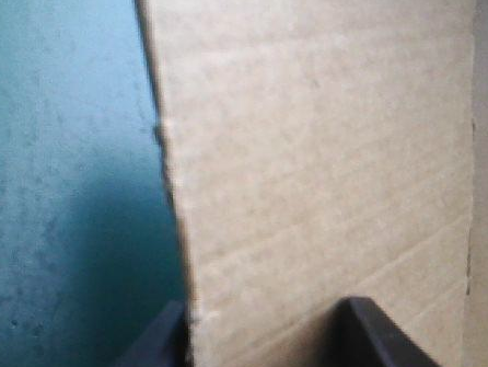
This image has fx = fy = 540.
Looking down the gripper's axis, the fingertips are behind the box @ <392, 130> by 2.2 cm.
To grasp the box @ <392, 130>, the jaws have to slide right.
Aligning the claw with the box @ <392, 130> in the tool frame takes 2.8 cm to the right and 4.2 cm up.
